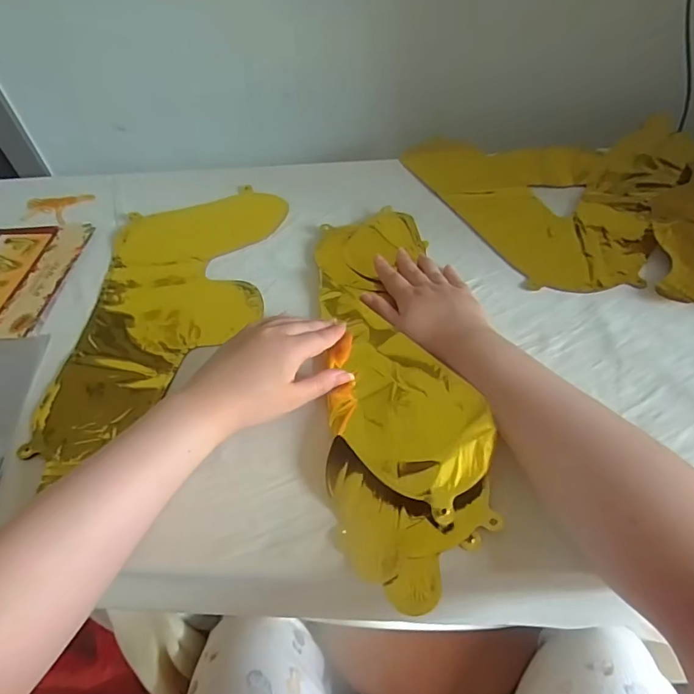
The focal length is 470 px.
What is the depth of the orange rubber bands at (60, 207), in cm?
68.6
